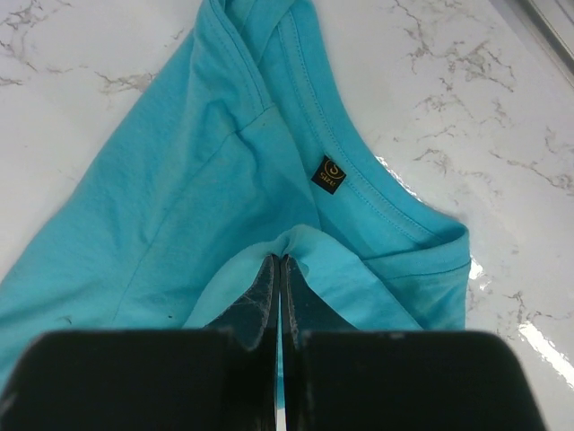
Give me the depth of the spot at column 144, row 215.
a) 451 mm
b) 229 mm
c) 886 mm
b
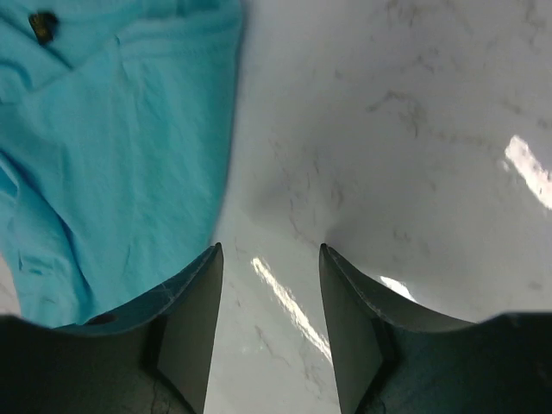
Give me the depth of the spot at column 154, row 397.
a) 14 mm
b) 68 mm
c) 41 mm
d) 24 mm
b
